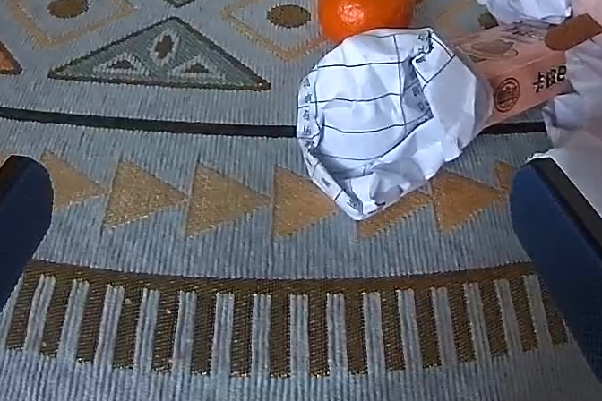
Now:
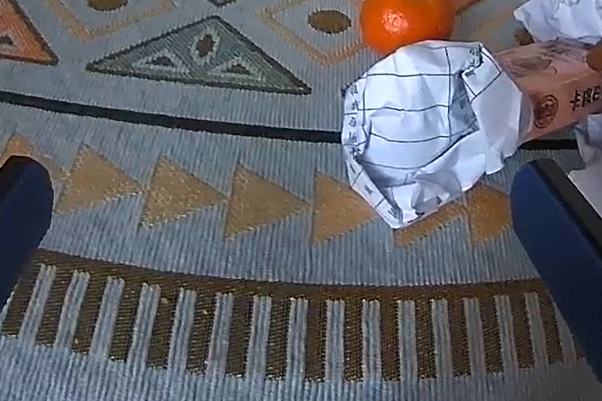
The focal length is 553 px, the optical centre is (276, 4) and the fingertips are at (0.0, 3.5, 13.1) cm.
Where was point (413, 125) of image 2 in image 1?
[365, 115]
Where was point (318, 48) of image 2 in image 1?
[278, 43]
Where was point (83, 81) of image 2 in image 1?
[46, 89]
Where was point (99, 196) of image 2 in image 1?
[64, 200]
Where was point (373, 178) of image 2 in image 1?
[330, 170]
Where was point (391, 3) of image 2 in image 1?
out of view
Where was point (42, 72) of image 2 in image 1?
[6, 81]
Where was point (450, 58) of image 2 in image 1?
[398, 45]
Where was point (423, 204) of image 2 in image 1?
[383, 194]
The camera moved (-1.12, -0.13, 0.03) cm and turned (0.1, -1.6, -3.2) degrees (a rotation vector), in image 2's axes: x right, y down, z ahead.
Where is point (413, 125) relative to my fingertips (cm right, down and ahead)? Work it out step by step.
In image 1: (365, 115)
Lens distortion: too large to triangulate
Depth by eye ≈ 15.0 cm
Right of the camera ≈ 3.9 cm
Down from the camera ≈ 3.4 cm
From the fingertips = (right, down, depth) − fingertips = (3.9, 3.4, 15.0) − (0.0, 3.5, 13.1) = (3.9, -0.1, 1.9) cm
Between the fingers? no
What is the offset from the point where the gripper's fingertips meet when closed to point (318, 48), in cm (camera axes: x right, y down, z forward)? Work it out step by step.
In image 1: (278, 43)
Lens distortion: small
Without the rotation = (278, 43) rotated by (-0.1, 1.6, 3.2) degrees = (291, 44)
Parallax in x = 291 − 318 = -27 px
Pixels from centre = 291 − 276 = 15 px
Depth = (focal length × move right − pixels from centre × move ahead) ÷ parallax = (553 × (-1.12) − 15 × 0.03) ÷ (-27) = (-619.36 − 0.45) ÷ (-27) = -619.81 ÷ (-27) = 23.0 cm
Right of the camera = (x − centre x) × depth ÷ focal length = (318 − 276) × 23.0 ÷ 553 = 1.7 cm
Down from the camera = (y − centre y) × depth ÷ focal length = (48 − 4) × 23.0 ÷ 553 = 1.8 cm
From the fingertips = (right, down, depth) − fingertips = (1.7, 1.8, 23.0) − (0.0, 3.5, 13.1) = (1.7, -1.7, 9.9) cm
Between the fingers? no
